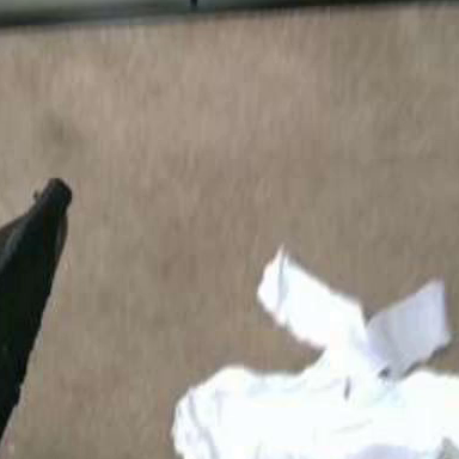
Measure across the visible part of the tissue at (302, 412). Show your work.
Actual size ≈ 16.3 cm
Opposite edges: (177, 454), (432, 369)
Size in the image = sqrt((432 - 177)^2 + (454 - 369)^2) = 269 px
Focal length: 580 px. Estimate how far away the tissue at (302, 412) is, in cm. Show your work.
Distance = focal length * actual size / size in the image = 580 * 16.3 / 269 = 35.1 cm
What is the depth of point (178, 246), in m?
0.45
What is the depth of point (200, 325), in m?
0.41
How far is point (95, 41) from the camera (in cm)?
58.8
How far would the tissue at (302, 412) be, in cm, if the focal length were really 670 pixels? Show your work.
Distance = focal length * actual size / size in the image = 670 * 16.3 / 269 = 40.6 cm
